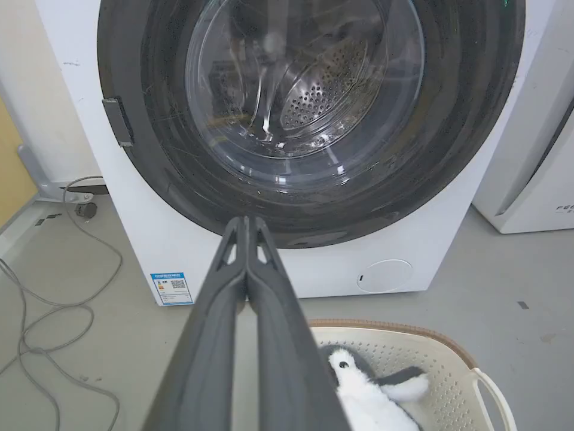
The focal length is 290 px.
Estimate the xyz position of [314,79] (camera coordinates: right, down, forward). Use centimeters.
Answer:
(3.7, -19.2, 41.5)

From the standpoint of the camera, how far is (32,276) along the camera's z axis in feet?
2.420

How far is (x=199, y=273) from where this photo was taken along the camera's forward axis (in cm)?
57.3

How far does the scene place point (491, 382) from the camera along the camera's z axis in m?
0.400

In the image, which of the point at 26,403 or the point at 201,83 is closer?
the point at 201,83

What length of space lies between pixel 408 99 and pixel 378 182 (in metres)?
0.119

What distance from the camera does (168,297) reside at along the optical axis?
24.34 inches

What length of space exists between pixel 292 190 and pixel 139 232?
0.279 meters

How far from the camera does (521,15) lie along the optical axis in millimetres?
309

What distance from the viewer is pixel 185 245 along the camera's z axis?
0.523m

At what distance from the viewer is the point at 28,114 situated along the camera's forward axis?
82.1cm

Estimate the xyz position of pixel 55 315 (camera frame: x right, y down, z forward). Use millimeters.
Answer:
(-563, 247, 646)

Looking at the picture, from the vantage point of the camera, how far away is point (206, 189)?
42.8 centimetres

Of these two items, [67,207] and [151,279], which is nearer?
[151,279]

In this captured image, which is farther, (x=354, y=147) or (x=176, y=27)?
(x=354, y=147)

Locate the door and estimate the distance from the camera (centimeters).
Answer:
[153,144], 36.8 centimeters

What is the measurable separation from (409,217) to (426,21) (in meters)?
0.303

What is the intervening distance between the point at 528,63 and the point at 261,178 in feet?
1.275
